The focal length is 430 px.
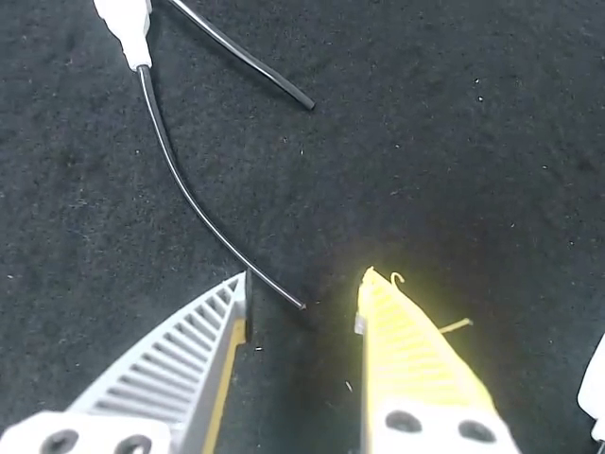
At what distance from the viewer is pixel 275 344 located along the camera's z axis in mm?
160

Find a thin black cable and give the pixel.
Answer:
[190,194]

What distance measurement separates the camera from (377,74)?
20.7 centimetres

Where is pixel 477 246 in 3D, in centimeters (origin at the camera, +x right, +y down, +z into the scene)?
(7.9, 1.1, 18.3)

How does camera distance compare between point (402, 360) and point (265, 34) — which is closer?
point (402, 360)

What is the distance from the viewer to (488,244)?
184 mm

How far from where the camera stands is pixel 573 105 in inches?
8.45

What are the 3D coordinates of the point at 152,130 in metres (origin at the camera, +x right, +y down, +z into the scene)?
(-0.058, -0.038, 0.180)

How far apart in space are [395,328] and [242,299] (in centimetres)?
4.1

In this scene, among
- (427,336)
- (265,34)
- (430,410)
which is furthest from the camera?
(265,34)

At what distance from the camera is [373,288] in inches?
4.96

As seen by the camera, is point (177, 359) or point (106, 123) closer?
point (177, 359)

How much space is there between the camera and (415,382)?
3.48 inches

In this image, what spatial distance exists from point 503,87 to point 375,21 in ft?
0.234

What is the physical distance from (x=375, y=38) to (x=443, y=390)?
17.9 centimetres

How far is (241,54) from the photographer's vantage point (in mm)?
190

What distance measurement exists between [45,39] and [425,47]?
0.177 meters

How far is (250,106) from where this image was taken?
19.1cm
